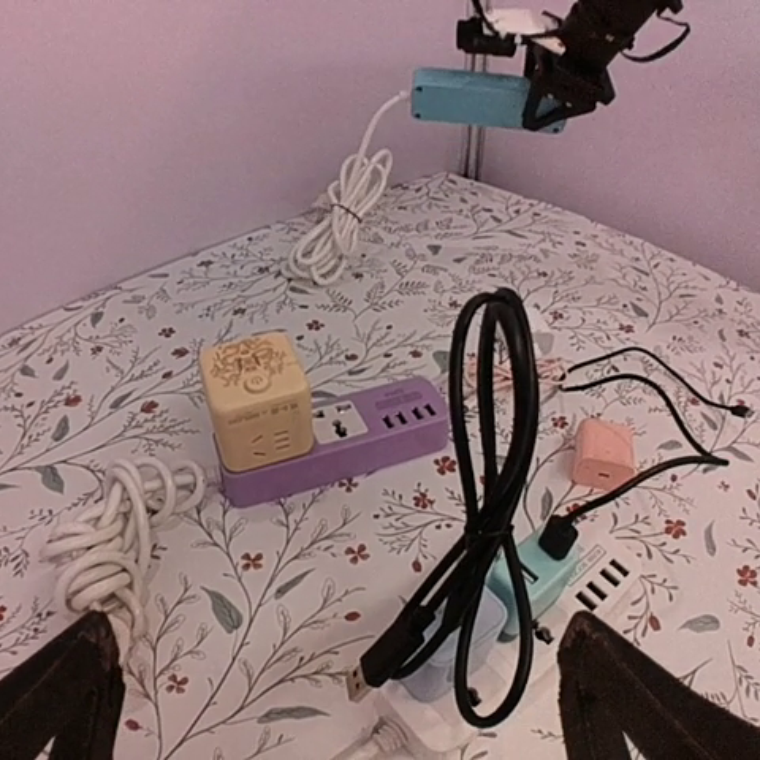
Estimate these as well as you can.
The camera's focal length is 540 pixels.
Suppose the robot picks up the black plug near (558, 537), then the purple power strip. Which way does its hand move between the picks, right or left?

left

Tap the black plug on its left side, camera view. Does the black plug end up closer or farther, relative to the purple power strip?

farther

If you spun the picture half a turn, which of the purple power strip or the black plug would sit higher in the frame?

the black plug

